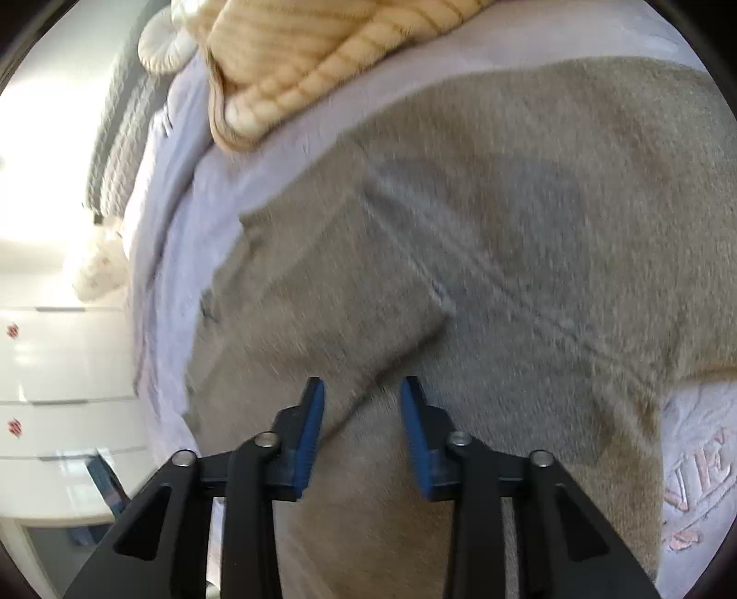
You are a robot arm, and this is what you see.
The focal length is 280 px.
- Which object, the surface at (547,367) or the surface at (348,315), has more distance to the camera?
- The surface at (348,315).
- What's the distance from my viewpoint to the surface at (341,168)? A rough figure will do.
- Approx. 140 mm.
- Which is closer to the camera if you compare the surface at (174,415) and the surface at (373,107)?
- The surface at (373,107).
